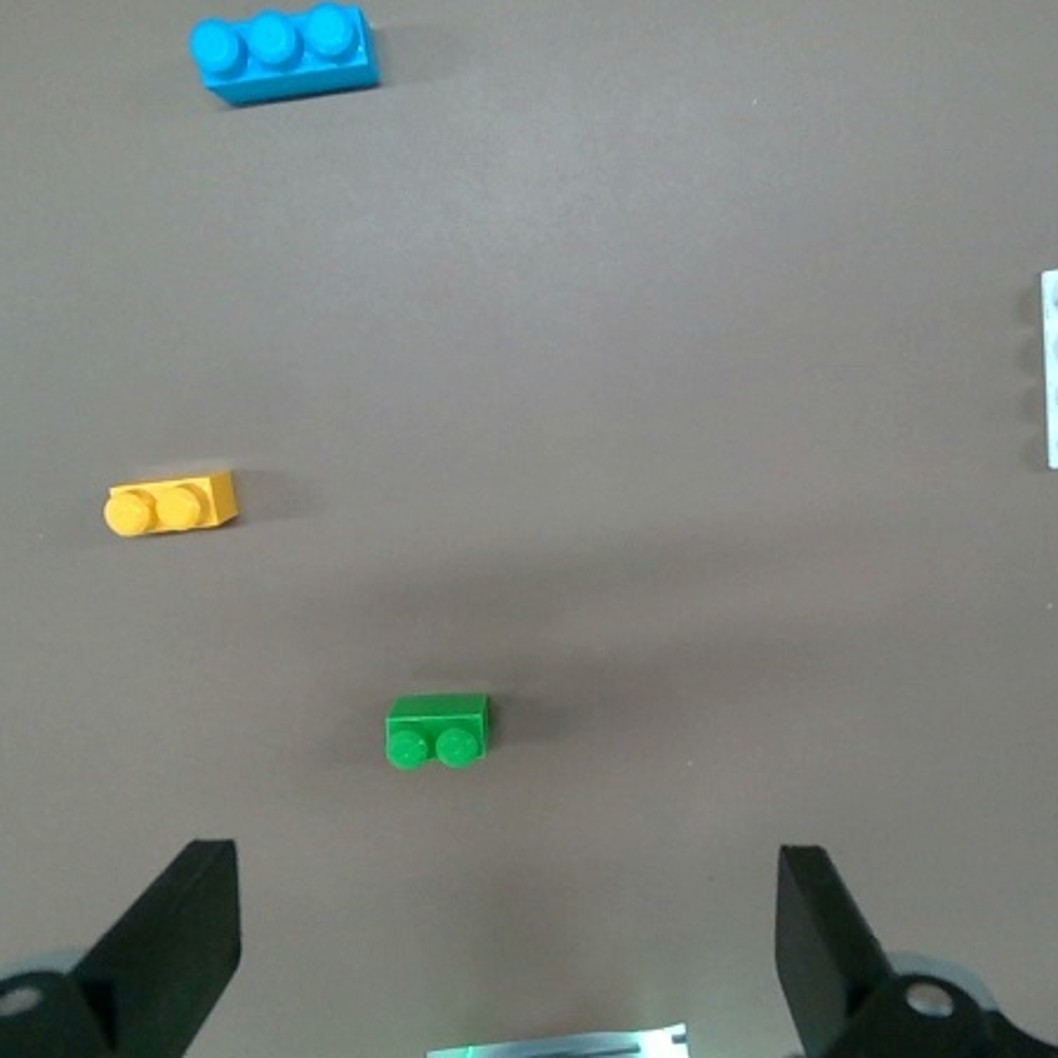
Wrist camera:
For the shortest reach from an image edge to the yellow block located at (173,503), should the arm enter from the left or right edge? left
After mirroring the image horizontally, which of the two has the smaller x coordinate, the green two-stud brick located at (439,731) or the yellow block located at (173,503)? the green two-stud brick
